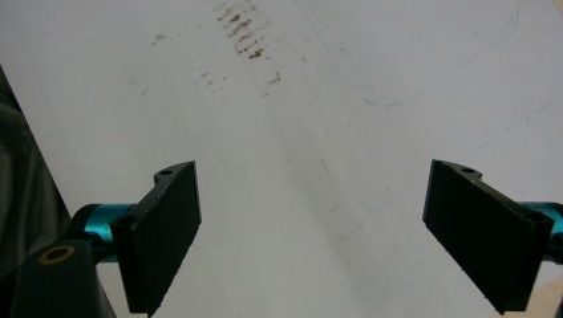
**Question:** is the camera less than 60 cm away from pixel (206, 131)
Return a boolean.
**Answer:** True

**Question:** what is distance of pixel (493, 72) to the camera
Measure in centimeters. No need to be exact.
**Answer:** 27

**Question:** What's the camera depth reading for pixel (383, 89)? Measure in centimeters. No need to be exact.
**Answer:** 27

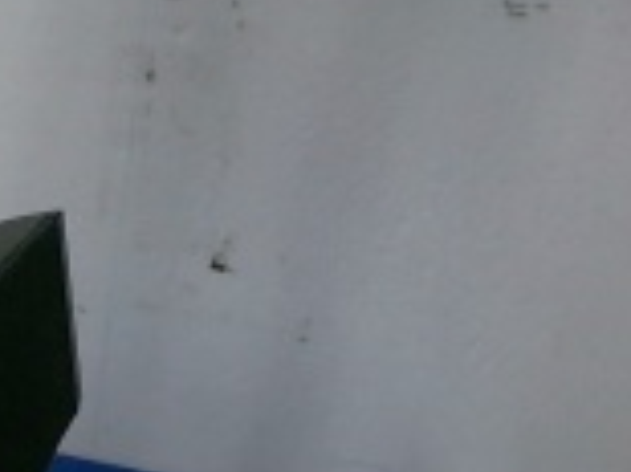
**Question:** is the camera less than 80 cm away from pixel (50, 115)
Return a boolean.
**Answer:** True

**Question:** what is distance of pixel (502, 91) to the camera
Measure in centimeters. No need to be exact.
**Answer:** 32

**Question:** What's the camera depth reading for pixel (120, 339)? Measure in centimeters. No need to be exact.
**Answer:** 34

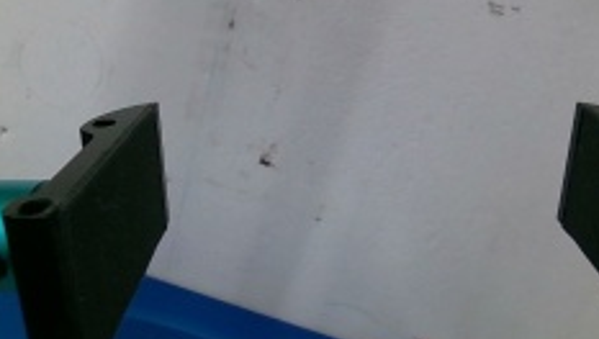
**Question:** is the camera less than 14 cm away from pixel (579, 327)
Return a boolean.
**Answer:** False

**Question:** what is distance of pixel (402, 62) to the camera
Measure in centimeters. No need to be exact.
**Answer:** 28

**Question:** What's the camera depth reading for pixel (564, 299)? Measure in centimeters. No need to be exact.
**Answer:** 30

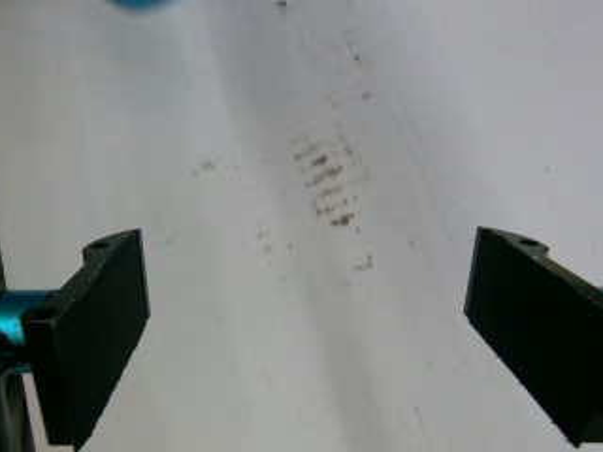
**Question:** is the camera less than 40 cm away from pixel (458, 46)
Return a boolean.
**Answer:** True

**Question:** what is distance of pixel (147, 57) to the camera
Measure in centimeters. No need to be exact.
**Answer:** 31

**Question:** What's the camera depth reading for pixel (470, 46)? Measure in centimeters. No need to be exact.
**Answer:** 31

